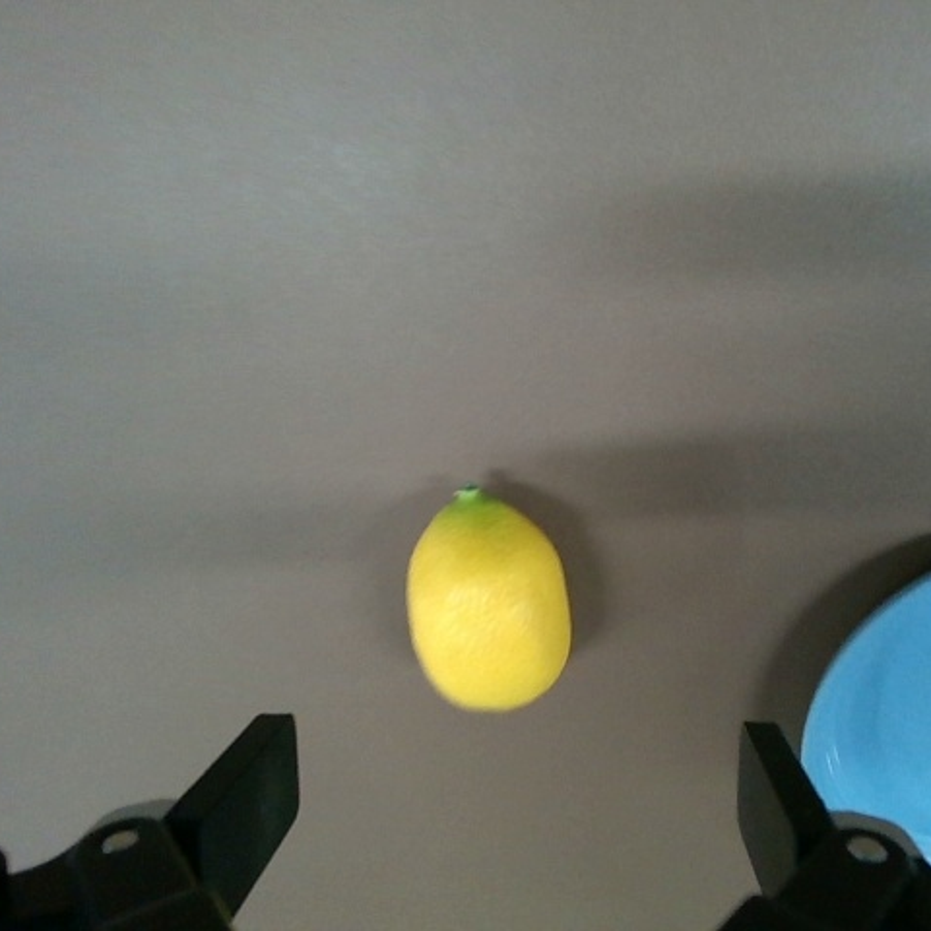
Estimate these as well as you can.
| hand-frame displacement to the lemon | 2 centimeters to the left / 1 centimeter up / 11 centimeters forward. |
